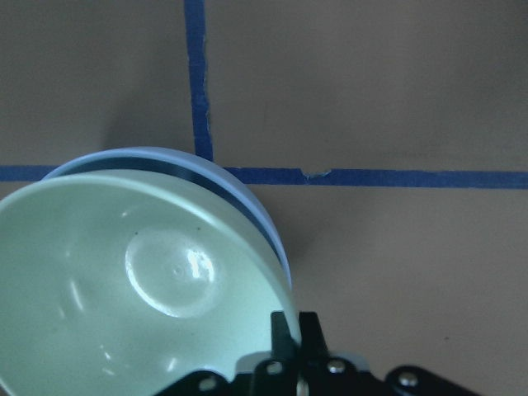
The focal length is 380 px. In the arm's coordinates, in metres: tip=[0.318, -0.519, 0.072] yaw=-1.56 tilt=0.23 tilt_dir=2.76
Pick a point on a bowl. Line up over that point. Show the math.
Bowl: at (140, 284)
Where the gripper would land: (296, 254)
Error right in the picture ≈ -0.084 m
Error up in the picture ≈ -0.003 m
Picture right, in the arm's axes = (cos(yaw), sin(yaw)) = (cos(-1.56), sin(-1.56)) = (0.011, -1.000)
Picture up, in the arm's axes = (-sin(yaw), cos(yaw)) = (1.000, 0.011)
Move = error right × picture right + error up × picture up = -0.084 × (0.011, -1.000) + (-0.003) × (1.000, 0.011) = (-0.004, 0.084) m
Goal = tip + move = (0.318, -0.519) + (-0.004, 0.084) = (0.314, -0.435) m
Distance to move = √((-0.004)² + 0.084²) = 0.084 m
Lined up already (within 0.02 m)? 0.084 ≥ 0.02, so no
